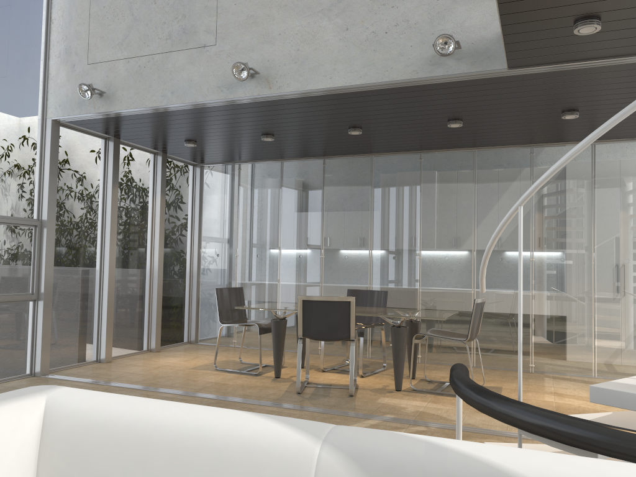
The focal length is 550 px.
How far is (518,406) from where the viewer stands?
6.81 feet

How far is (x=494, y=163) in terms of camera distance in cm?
676

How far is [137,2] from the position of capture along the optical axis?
5.45 meters

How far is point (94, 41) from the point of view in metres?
5.63

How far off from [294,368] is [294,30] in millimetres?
3705

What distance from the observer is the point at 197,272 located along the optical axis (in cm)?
826

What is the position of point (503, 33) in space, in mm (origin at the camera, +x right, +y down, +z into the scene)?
(1174, -1296, 3488)

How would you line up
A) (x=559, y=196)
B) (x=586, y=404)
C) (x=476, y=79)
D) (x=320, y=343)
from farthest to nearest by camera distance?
1. (x=320, y=343)
2. (x=559, y=196)
3. (x=586, y=404)
4. (x=476, y=79)

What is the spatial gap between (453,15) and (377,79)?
2.44 feet

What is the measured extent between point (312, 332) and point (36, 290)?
2.94 metres

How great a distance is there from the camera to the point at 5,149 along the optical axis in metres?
5.42

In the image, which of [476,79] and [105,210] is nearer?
[476,79]

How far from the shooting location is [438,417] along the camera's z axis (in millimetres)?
4441

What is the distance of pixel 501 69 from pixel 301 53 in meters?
1.67

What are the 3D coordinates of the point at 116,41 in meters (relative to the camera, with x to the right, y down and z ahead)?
(-2.02, -1.97, 5.52)

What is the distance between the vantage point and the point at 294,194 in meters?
7.75

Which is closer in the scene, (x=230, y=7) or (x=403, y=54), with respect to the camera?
(x=403, y=54)

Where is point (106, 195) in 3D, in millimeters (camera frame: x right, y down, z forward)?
(-2549, -513, 6638)

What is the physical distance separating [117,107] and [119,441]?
4373mm

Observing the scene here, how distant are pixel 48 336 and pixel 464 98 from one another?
4781 millimetres

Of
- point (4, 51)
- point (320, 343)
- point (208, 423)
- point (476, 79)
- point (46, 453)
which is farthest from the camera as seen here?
point (320, 343)

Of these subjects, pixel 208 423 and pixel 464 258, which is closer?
pixel 208 423

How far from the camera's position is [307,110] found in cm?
530
